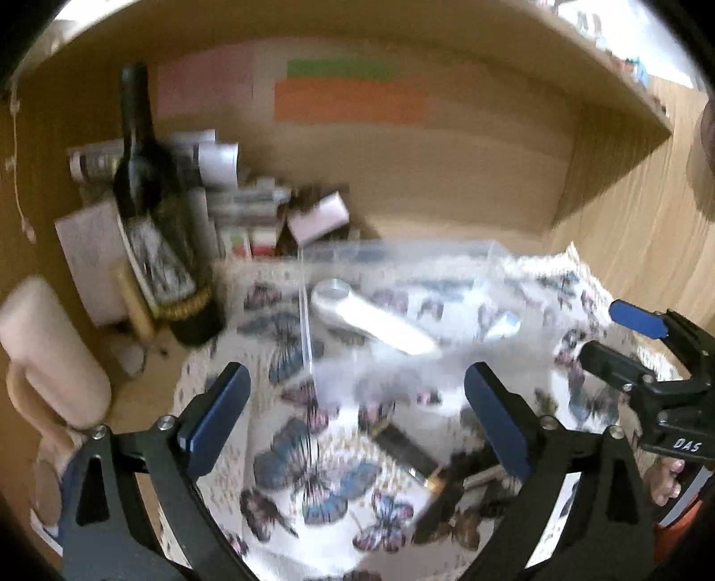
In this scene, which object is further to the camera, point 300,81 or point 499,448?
point 300,81

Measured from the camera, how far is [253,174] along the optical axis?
334mm

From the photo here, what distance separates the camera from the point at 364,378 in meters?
0.189

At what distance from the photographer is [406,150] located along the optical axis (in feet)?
1.156

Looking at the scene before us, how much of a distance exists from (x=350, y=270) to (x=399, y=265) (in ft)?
0.217

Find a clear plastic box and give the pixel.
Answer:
[402, 268]

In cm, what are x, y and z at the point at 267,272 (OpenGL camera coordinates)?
(-10.6, 1.9, -30.9)

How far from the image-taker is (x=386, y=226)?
42.3 centimetres

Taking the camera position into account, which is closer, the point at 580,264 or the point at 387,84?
the point at 387,84

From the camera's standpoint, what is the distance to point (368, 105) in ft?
1.002

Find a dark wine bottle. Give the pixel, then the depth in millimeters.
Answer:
[157, 215], 173 millimeters

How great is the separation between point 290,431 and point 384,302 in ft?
0.625

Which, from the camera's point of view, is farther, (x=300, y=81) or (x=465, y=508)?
(x=300, y=81)

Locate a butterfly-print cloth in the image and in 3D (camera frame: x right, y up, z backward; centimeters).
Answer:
(313, 474), at (-3.3, -14.0, -17.1)

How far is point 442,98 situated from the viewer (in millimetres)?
305

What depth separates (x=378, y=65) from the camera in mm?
270

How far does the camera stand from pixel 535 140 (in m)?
0.347

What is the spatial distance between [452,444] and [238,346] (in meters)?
0.223

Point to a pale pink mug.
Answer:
(49, 353)

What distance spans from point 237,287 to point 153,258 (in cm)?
12.8

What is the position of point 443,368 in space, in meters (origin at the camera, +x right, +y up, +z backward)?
(0.068, -0.062, -0.204)
